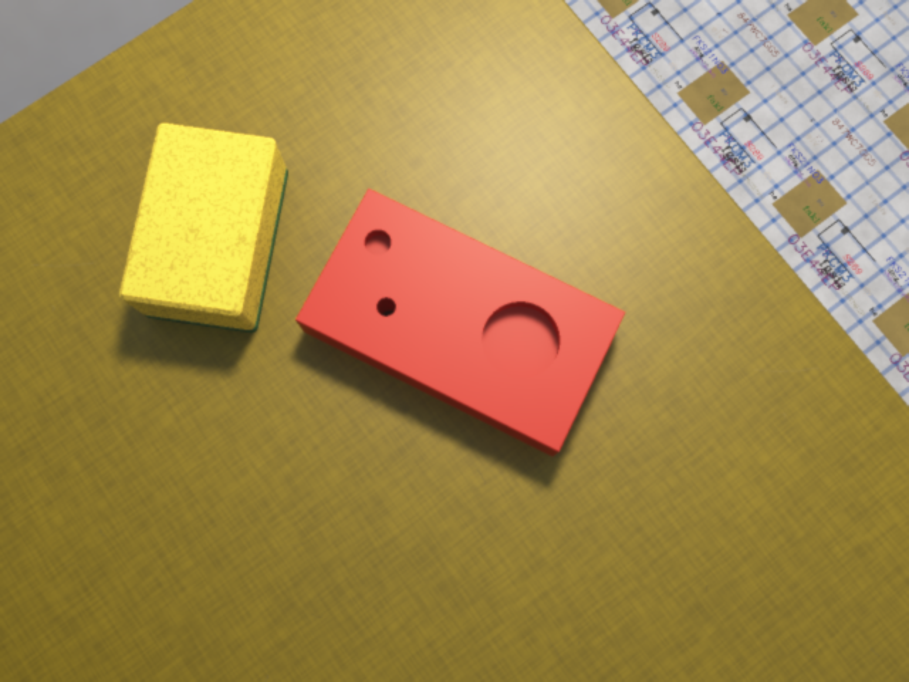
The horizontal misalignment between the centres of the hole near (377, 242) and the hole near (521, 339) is 8.2 centimetres.
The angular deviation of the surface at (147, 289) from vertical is 90°.
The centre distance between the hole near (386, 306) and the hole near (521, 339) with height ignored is 6.5 centimetres.
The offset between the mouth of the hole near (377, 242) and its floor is 0.9 centimetres.
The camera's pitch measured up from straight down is 12°.
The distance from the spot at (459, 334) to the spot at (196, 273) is 12.3 centimetres.
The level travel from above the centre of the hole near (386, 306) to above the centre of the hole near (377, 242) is 3.2 centimetres.
